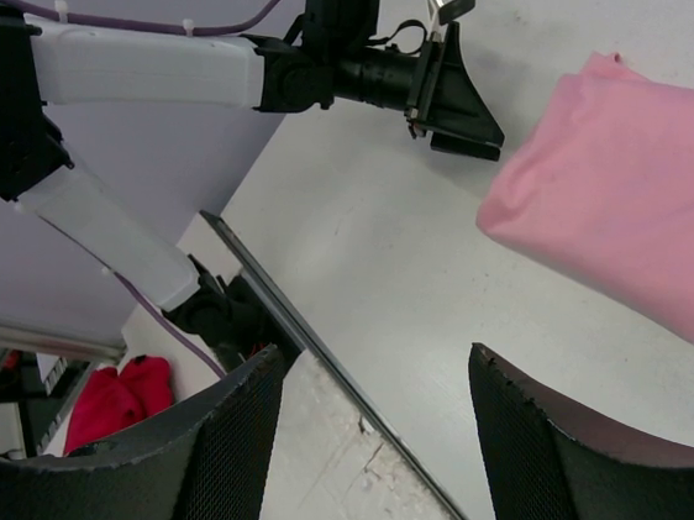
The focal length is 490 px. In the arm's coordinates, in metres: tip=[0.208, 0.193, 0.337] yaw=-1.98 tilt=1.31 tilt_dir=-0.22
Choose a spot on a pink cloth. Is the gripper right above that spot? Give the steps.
Pink cloth: at (634, 190)
Spot straight below the gripper: (611, 422)
Gap right in the image ~ 0.054 m
Gap up in the image ~ 0.186 m
Image right, in the arm's axes = (cos(yaw), sin(yaw)) = (cos(-1.98), sin(-1.98)) = (-0.398, -0.917)
Image up, in the arm's axes = (-sin(yaw), cos(yaw)) = (0.917, -0.398)
Move = gap right * image right + gap up * image up = 0.054 * (-0.398, -0.917) + 0.186 * (0.917, -0.398) = (0.149, -0.124) m
Goal = tip + move = (0.208, 0.193) + (0.149, -0.124) = (0.357, 0.069) m
Distance to move = sqrt(0.149**2 + (-0.124)**2) = 0.194 m
Lined up (within 0.02 m)? 0.194 >= 0.02, so no
